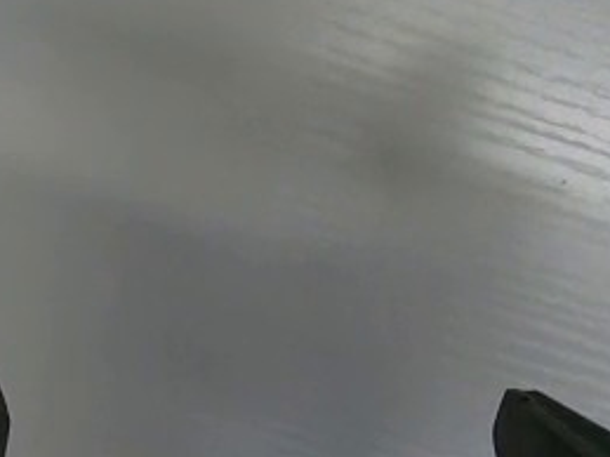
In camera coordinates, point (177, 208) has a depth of 24.5 centimeters.
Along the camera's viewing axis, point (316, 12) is 23.4 centimeters out.
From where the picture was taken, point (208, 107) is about 24.0 centimeters away.
